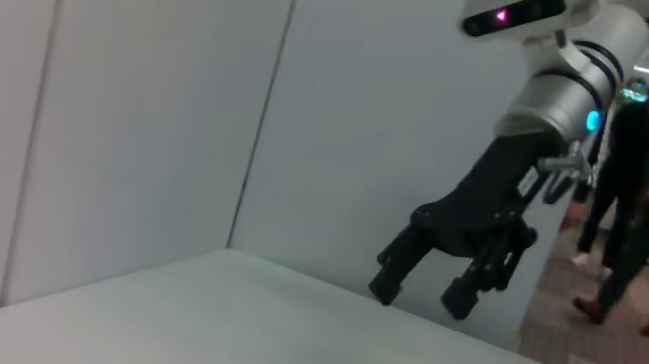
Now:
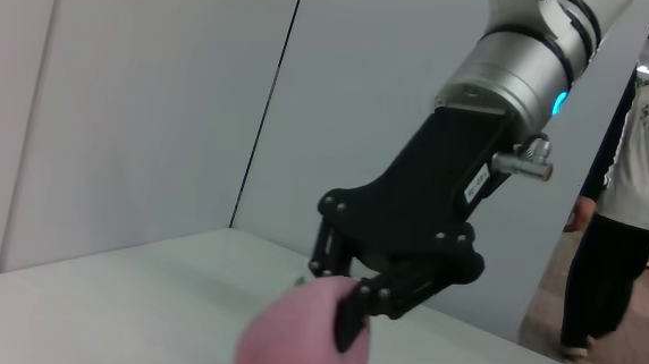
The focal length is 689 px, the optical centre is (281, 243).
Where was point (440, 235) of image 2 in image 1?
moved
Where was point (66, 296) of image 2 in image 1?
[68, 326]
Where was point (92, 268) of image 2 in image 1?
[93, 296]
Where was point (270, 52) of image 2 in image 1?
[261, 75]
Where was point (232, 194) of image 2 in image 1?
[228, 215]
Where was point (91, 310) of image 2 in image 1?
[93, 339]
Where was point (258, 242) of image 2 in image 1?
[255, 260]
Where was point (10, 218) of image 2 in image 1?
[11, 252]
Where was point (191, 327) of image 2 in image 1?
[191, 351]
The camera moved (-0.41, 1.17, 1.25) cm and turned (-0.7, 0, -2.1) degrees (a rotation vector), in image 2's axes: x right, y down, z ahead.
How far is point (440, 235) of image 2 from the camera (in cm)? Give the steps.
In image 1: it moved, so can't triangulate
Depth ≈ 30.2 cm
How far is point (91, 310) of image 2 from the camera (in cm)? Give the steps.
In image 1: (93, 339)
Lens distortion: small
With the camera's turn undone = (93, 339) rotated by (0.7, 0, 2.1) degrees = (90, 323)
Disparity in y = 323 - 310 = 13 px
Pixels from centre = 323 - 243 = 80 px
Depth = (focal length · move down - pixels from centre · move ahead) / disparity = (689 · 1.17 - 80 · 1.25) / 13 = (806.13 - 100) / 13 = 706.13 / 13 = 54.3 cm
